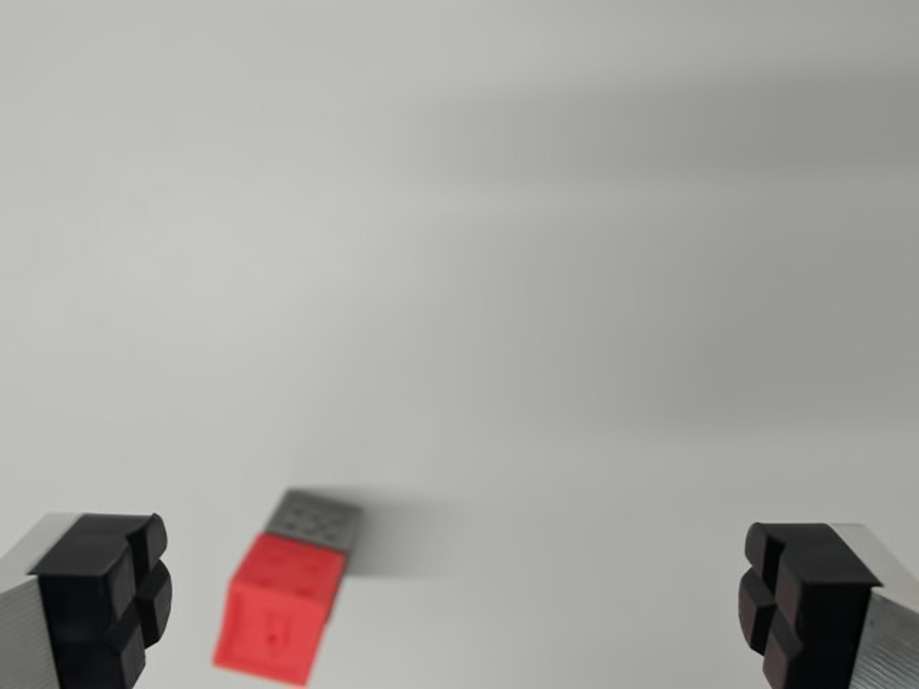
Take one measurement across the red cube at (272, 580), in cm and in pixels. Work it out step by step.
Actual size ≈ 5.7 cm
Endpoints: (237, 568), (335, 602)
Apparent size = √((335 - 237)² + (602 - 568)²) = 104 px
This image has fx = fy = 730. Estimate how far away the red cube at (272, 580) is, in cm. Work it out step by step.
Distance from the camera = focal length × actual size / apparent size = 730 × 5.7 / 104 = 40.0 cm
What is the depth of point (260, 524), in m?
0.500
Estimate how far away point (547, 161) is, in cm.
43.6
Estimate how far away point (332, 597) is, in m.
0.411
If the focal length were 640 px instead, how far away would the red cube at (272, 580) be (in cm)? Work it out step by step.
Distance from the camera = focal length × actual size / apparent size = 640 × 5.7 / 104 = 35.1 cm
